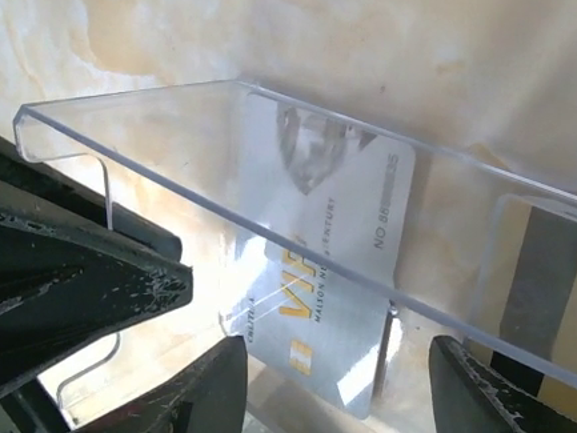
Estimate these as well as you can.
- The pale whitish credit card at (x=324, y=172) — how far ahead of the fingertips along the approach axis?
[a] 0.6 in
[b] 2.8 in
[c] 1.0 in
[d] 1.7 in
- d
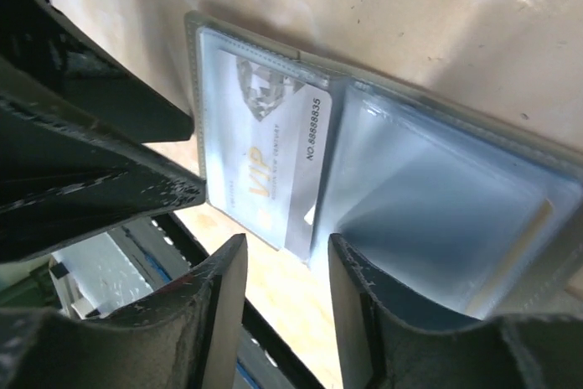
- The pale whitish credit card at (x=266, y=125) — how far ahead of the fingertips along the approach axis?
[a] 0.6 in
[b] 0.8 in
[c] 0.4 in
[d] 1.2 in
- d
